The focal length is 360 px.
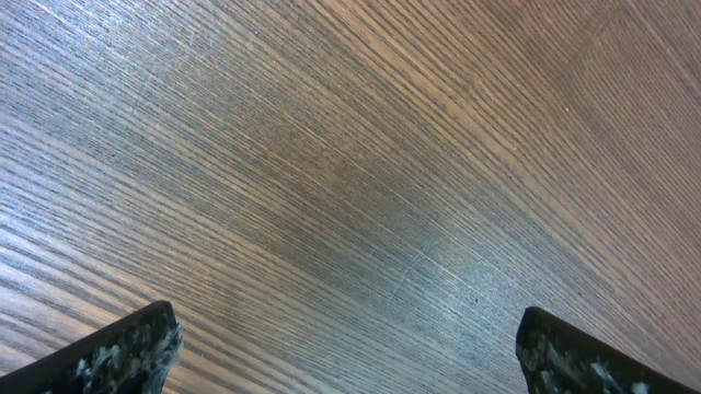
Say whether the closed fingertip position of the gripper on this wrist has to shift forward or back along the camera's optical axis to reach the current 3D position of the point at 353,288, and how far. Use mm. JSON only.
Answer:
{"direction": "forward", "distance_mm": 61}

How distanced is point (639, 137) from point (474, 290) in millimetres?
118

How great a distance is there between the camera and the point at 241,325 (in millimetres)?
146

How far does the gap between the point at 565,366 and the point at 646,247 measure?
0.576 feet

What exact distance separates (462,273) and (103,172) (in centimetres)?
15.4

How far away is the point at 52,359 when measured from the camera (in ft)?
0.204

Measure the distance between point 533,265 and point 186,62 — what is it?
181 mm

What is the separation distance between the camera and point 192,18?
0.394ft

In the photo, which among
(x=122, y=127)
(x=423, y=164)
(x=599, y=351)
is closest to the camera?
(x=599, y=351)

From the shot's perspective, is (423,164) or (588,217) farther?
(588,217)

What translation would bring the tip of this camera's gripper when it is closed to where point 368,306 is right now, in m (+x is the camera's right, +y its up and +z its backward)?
(0.009, -0.015, -0.065)

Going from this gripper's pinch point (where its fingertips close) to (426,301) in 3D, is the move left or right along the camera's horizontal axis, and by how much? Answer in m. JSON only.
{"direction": "right", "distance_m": 0.037}

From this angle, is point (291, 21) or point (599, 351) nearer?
point (599, 351)

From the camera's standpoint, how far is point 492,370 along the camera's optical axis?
188 millimetres

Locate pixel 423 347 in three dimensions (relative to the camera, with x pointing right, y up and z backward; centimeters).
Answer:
(3.5, -7.3, -17.3)

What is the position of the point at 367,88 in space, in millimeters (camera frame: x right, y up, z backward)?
(6, 44, -141)

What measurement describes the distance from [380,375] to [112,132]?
0.152 meters

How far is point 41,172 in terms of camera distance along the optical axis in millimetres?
117

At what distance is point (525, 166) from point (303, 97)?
10.8 centimetres

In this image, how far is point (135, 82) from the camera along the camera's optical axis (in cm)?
12.0

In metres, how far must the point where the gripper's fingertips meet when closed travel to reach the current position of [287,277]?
0.058

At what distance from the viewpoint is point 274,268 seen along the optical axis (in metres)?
0.145

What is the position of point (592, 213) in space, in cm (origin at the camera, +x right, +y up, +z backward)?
(12.6, -0.8, -18.5)

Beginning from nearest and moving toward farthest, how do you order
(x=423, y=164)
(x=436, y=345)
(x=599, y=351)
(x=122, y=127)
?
(x=599, y=351)
(x=122, y=127)
(x=423, y=164)
(x=436, y=345)

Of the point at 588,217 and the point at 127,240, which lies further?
the point at 588,217

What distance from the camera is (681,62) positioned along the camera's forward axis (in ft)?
0.594

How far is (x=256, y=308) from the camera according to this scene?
0.146m
